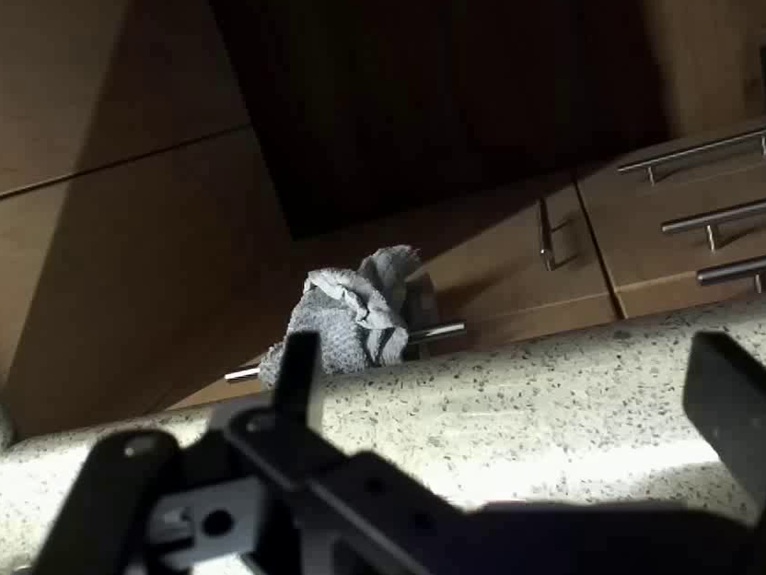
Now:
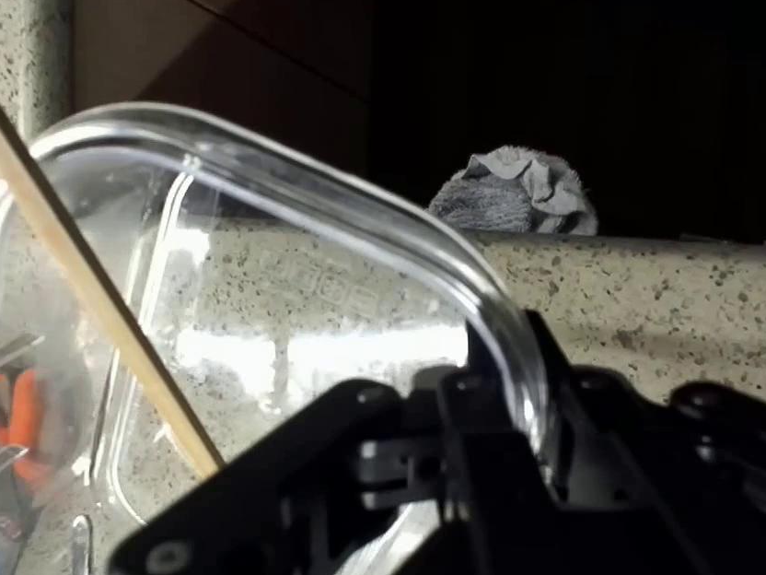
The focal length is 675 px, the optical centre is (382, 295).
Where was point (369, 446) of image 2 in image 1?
on the gripper
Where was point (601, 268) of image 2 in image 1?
[400, 399]
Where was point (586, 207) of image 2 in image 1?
[394, 323]
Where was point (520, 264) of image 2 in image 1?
[345, 411]
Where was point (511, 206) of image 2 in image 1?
[343, 326]
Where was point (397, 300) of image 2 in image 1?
hidden
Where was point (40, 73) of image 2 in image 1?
out of view
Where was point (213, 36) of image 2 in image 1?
[74, 199]
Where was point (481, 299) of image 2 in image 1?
moved
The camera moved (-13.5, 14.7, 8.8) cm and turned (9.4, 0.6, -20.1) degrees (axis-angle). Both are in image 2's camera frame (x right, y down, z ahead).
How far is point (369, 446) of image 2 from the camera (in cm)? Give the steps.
Match in image 1: it moves with the camera, so can't triangulate
Depth by eye ~ 11.3 cm
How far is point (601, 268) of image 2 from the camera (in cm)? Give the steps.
Match in image 1: (400, 399)
Lens distortion: small
With the camera's turn undone = (400, 399) rotated by (-9.4, -0.6, 20.1) degrees = (336, 513)
Shift in x = 336 - 601 = -265 px
Pixels from centre = 336 - 382 = -46 px
Depth = (focal length * move right - pixels from centre * move ahead) / shift = (675 * (-13.5) - (-46) * 8.8) / (-265) = (-9112.5 - (-404.8)) / (-265) = -8707.7 / (-265) = 32.9 cm
